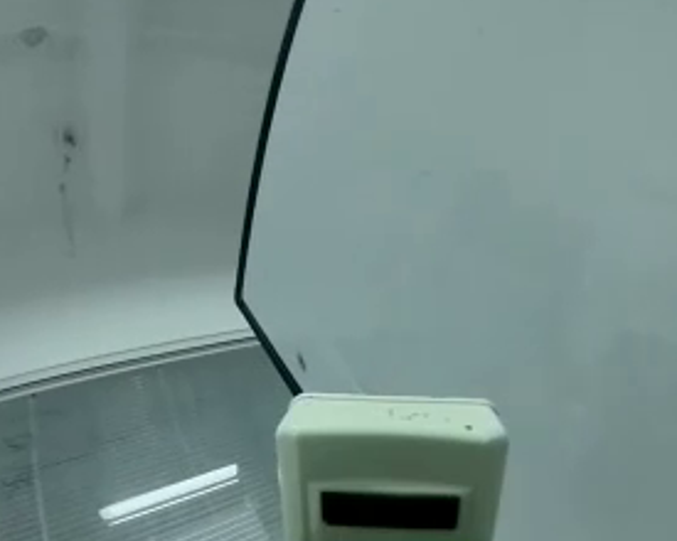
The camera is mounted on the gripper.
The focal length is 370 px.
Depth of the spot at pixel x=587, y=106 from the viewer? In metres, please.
0.176 metres

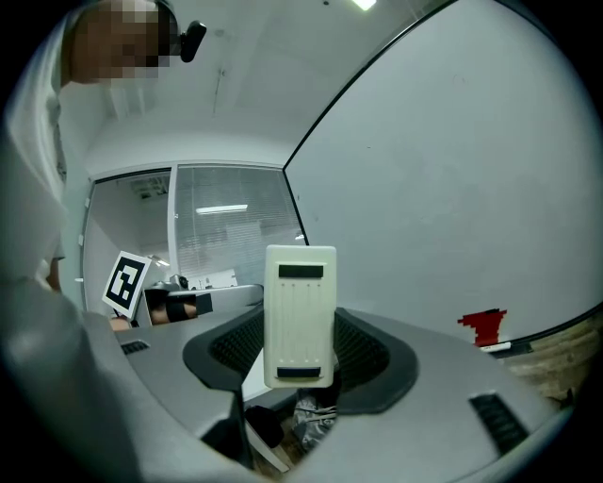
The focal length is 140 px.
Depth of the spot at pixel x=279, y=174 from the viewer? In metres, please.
1.587 metres

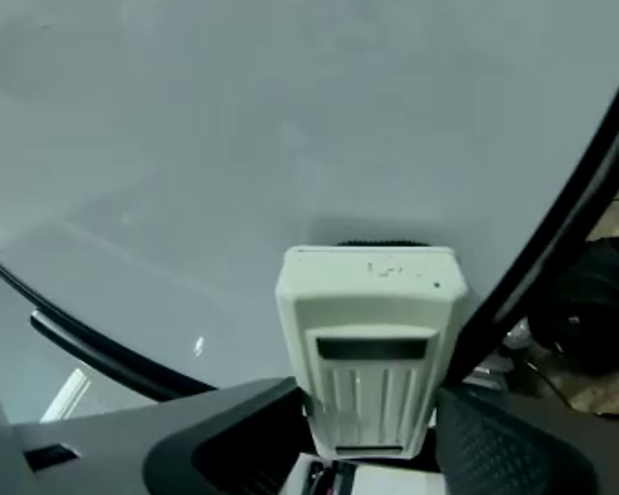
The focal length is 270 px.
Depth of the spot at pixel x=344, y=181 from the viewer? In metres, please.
0.084 metres

